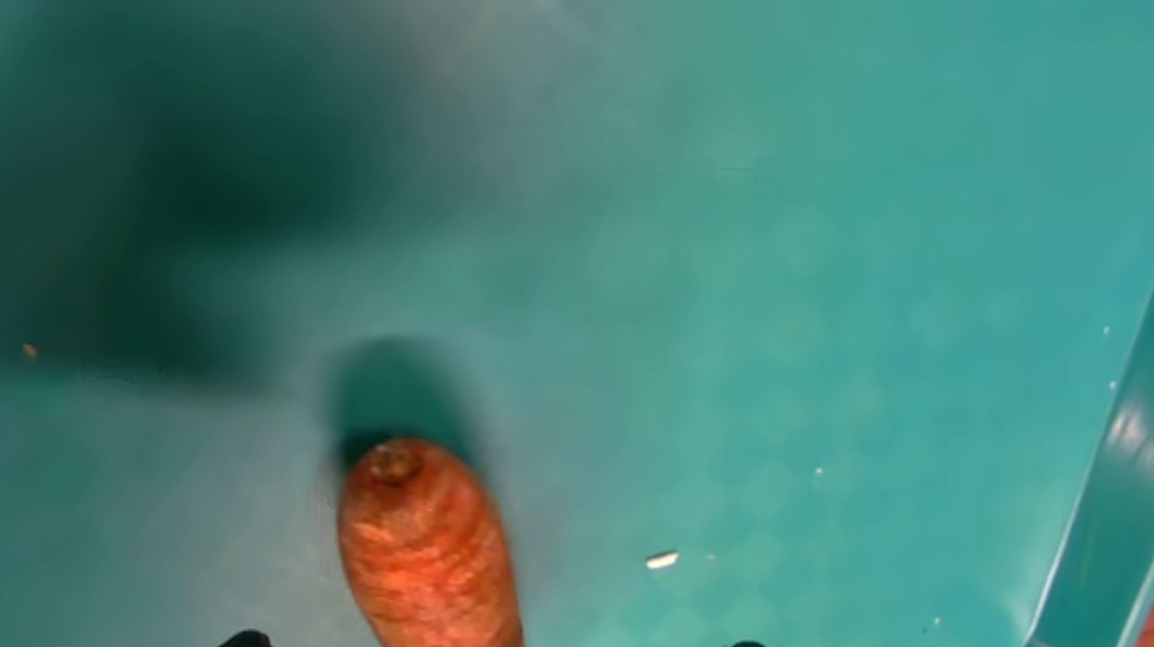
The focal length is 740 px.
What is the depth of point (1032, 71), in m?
0.135
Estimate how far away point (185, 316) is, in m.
0.117
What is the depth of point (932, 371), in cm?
15.8
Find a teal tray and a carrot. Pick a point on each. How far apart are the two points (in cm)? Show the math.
Teal tray: at (714, 248), depth ≈ 13.4 cm
Carrot: at (421, 534), depth ≈ 11.1 cm
Offset across the image ≈ 7.0 cm
Depth offset = 13.4 - 11.1 = 2.3 cm
Total distance = sqrt(offset across the image^2 + depth offset^2) = sqrt(7.0^2 + 2.3^2) = 7.4 cm
